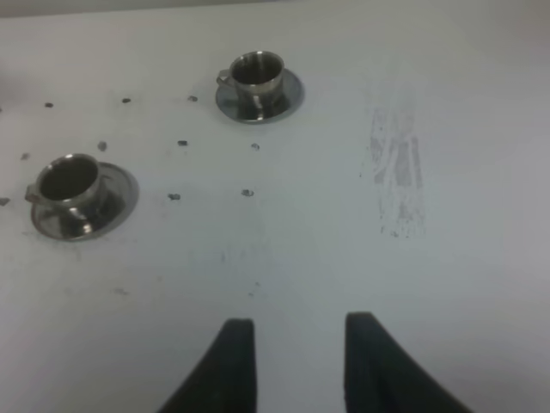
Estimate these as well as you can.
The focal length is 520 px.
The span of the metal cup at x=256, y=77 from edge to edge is 6.2 centimeters.
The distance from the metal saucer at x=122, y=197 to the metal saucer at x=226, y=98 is 16.1 centimeters.
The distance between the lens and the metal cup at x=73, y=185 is 48.1 centimeters.
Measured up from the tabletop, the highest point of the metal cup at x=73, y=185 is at 4.0 centimeters.
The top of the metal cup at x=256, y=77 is 4.1 centimeters above the tabletop.
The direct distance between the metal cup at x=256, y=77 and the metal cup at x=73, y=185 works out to 22.1 centimeters.
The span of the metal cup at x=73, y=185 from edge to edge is 6.1 centimeters.
